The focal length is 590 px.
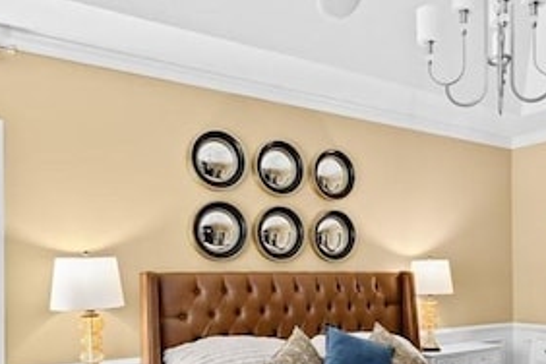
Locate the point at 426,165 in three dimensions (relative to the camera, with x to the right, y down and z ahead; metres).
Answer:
(1.32, -0.13, 5.00)

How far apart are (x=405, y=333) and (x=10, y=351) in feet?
8.74

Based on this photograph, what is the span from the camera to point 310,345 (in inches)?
130

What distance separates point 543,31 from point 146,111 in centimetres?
291

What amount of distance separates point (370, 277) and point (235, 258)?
1.07 meters

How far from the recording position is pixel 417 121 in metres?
4.95

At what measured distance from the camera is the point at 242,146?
13.6 feet

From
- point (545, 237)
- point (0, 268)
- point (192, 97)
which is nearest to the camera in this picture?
point (0, 268)

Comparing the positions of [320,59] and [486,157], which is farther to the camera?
[486,157]

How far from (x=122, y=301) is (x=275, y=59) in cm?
170

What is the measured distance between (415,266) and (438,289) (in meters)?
0.26

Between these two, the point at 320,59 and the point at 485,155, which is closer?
the point at 320,59

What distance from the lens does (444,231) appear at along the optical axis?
5.00 m

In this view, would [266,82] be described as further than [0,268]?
Yes

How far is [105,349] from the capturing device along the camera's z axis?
139 inches

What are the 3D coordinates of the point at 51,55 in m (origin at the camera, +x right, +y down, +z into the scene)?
(-1.21, -0.68, 3.66)

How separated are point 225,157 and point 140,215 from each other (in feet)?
2.24

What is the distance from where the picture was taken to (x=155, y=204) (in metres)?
3.80

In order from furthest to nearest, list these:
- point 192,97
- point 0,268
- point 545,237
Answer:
point 545,237 → point 192,97 → point 0,268

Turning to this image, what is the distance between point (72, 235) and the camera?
11.7 ft

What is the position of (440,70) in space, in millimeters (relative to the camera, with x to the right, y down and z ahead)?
(1241, -803, 4400)

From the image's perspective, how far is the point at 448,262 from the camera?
472 centimetres

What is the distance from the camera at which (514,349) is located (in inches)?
205
